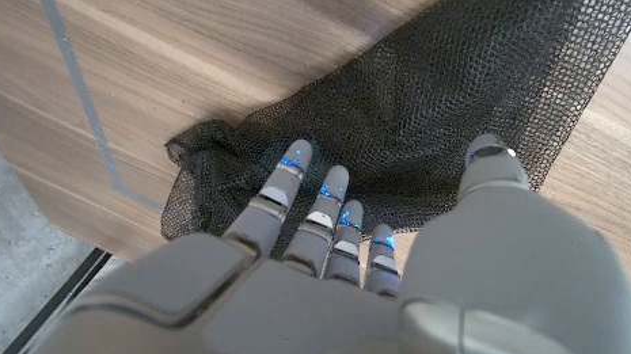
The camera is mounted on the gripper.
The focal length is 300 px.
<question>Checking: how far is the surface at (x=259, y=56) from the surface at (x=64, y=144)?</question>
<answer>Just about 37.5 centimetres.</answer>
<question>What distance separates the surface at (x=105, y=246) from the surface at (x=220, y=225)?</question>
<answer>Close to 50.5 centimetres.</answer>
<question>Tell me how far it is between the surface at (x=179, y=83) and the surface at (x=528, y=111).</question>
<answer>That's roughly 32.4 centimetres.</answer>
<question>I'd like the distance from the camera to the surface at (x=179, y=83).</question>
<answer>Maybe 34.2 centimetres.</answer>
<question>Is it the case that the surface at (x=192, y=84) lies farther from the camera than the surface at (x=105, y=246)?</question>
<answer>Nope</answer>
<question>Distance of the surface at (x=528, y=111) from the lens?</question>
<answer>The camera is 20.8 centimetres from the surface at (x=528, y=111).</answer>
